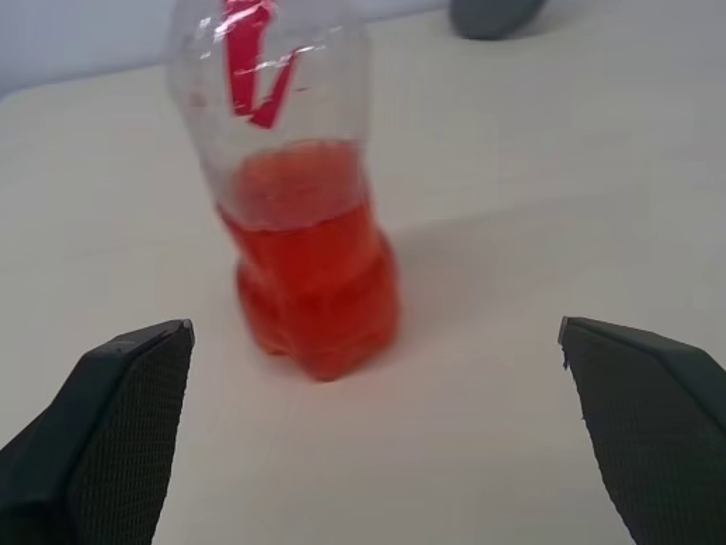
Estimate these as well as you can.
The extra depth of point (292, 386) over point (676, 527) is 13.3 cm.
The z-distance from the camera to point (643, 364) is 7.9 cm.
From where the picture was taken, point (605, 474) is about 9.0 cm away.
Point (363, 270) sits 19.3 cm from the camera.
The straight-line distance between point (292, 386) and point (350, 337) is 2.9 cm.
